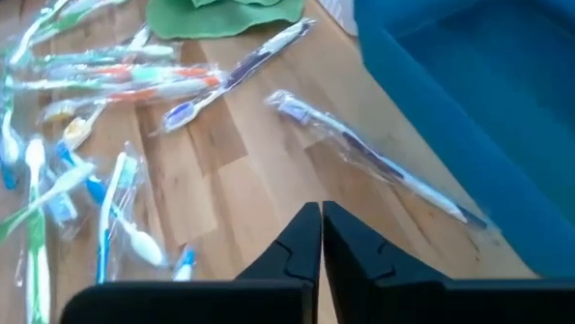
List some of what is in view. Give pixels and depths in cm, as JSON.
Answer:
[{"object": "blue bin", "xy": [482, 72], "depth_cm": 26.6}]

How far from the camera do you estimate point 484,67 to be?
0.268m

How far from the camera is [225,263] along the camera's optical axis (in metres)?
0.228

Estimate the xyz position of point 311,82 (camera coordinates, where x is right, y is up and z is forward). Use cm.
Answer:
(2.3, 7.5, 29.5)

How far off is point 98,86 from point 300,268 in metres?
0.346

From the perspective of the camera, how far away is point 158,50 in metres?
0.338

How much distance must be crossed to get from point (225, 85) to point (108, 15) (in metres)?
0.225

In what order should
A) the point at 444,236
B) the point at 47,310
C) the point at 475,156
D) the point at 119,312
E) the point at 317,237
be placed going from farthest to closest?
the point at 47,310 > the point at 444,236 > the point at 475,156 > the point at 317,237 > the point at 119,312

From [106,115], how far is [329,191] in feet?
0.773

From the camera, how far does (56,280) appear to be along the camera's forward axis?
24.3cm

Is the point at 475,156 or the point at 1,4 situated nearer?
the point at 475,156

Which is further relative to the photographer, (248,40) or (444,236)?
(248,40)

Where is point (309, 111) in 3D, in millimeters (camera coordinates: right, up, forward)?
(19, 44, 271)

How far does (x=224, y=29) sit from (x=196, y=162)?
0.169 metres

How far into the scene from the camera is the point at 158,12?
0.360m

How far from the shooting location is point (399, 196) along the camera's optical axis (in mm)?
229

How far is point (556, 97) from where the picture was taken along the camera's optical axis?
242 millimetres

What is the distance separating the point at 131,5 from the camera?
0.407m
